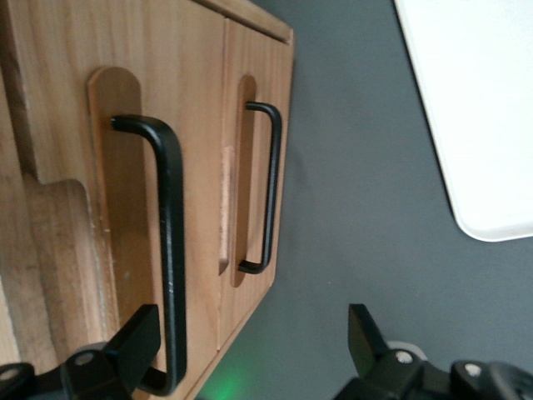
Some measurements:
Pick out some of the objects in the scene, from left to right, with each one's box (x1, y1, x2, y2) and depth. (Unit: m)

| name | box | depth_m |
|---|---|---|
| wooden cabinet | [0, 0, 293, 399] | 0.155 |
| white tray | [396, 0, 533, 242] | 0.319 |

